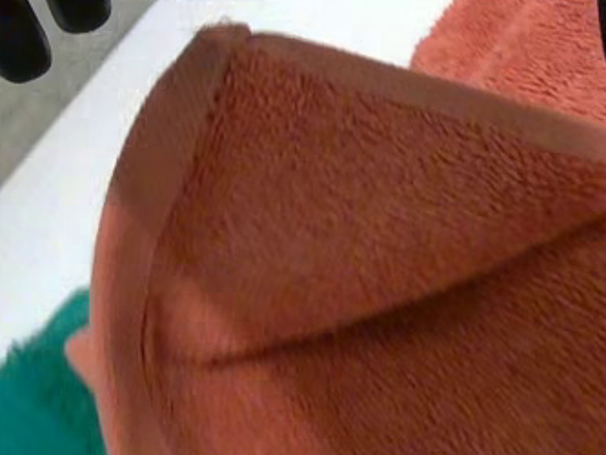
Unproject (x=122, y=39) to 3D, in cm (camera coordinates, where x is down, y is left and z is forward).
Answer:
(-14.3, 13.6, 54.1)

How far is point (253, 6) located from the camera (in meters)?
0.44

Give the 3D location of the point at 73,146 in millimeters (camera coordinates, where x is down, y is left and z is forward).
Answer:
(-57, 161, 500)

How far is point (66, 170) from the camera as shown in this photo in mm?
488

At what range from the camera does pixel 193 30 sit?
480mm

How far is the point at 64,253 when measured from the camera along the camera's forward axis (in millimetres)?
433

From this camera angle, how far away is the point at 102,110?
0.50m

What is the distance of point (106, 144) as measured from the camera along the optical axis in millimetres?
471

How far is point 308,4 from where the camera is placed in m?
0.41

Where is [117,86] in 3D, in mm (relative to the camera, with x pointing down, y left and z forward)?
(-100, 131, 506)

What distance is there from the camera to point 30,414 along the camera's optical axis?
0.616ft

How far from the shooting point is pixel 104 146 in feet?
1.55
